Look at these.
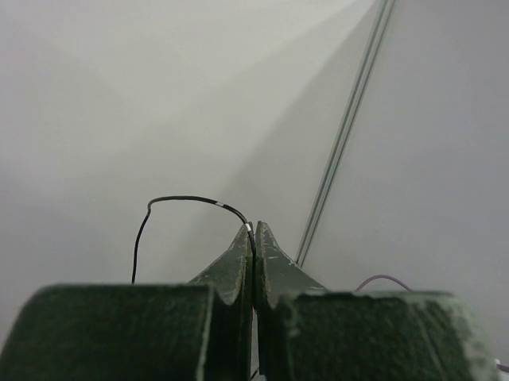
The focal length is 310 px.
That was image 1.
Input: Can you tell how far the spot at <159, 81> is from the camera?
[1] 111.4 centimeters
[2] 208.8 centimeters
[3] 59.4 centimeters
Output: 3
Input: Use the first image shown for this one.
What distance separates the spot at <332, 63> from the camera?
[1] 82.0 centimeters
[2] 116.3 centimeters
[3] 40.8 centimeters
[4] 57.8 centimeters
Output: 1
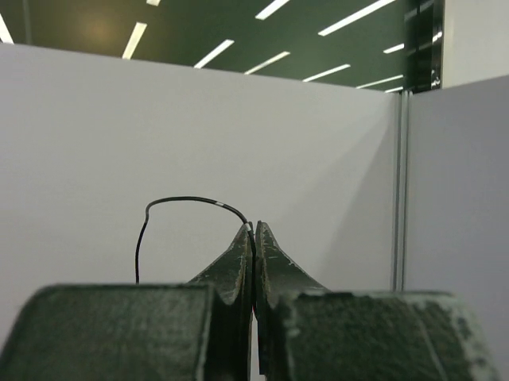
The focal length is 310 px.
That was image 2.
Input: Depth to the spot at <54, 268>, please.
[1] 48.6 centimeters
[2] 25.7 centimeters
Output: 1
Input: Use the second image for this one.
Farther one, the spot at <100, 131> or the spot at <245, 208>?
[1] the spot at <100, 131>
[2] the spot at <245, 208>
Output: 2
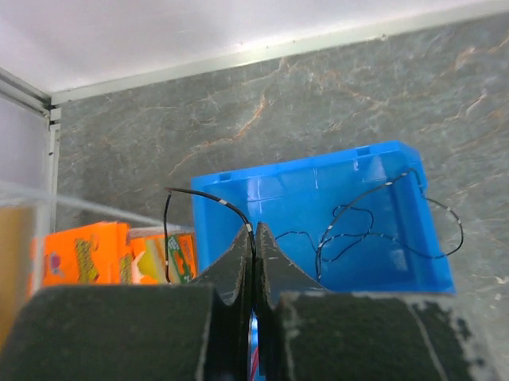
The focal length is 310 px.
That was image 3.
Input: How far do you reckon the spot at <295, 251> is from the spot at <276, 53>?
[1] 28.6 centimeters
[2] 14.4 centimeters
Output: 1
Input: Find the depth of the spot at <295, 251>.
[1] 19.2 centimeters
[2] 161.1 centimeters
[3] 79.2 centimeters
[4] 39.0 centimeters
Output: 4
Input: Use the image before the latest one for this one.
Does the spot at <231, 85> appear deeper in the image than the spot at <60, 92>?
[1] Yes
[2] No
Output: 1
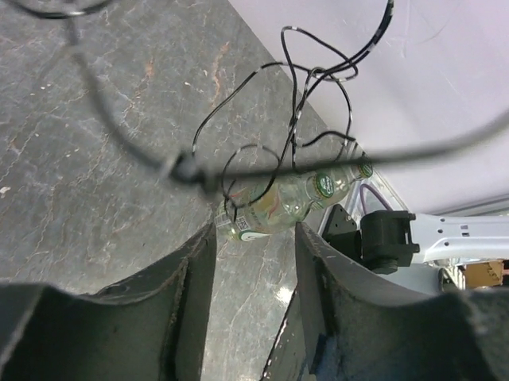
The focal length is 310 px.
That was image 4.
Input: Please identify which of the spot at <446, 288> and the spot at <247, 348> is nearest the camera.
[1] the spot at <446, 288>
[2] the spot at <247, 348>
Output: 2
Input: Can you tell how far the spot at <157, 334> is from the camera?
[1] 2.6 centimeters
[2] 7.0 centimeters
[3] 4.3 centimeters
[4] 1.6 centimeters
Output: 2
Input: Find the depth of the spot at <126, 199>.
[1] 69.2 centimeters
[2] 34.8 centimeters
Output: 2
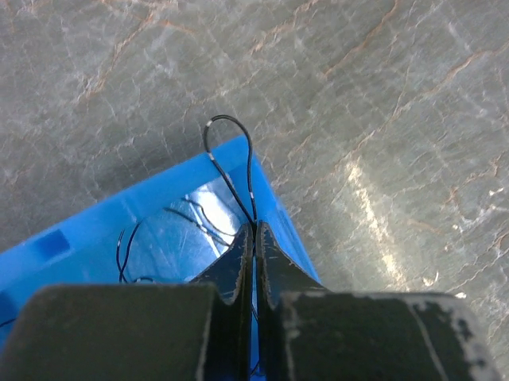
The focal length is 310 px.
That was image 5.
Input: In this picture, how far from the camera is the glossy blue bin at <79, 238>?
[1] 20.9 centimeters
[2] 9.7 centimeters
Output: 2
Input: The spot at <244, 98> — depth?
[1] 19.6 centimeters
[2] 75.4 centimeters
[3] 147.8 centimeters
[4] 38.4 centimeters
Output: 1
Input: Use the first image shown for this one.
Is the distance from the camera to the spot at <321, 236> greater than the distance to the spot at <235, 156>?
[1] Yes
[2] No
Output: 1
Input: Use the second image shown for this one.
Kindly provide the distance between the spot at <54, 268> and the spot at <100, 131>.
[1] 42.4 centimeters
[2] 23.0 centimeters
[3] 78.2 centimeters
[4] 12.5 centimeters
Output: 2
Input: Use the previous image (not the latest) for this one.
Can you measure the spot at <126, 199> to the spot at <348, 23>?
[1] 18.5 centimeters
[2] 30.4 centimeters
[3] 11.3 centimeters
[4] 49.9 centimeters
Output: 4
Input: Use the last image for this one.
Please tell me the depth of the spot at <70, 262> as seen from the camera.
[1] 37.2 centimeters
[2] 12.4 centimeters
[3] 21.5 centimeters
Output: 3
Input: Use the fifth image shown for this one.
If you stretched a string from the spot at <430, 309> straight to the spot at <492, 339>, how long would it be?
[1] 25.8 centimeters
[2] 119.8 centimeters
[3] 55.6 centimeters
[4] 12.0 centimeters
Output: 1
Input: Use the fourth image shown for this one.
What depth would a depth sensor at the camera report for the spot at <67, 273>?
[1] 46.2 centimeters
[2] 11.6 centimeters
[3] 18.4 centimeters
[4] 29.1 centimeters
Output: 4
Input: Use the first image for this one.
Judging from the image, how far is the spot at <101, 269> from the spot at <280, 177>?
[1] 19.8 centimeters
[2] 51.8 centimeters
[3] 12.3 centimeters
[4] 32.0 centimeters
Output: 2
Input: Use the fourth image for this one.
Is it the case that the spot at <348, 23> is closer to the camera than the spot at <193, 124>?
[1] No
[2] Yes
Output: 1
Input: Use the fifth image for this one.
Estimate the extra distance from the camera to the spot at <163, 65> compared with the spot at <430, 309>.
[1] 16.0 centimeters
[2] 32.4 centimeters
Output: 1
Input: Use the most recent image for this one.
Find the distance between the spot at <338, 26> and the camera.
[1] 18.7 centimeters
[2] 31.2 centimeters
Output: 1
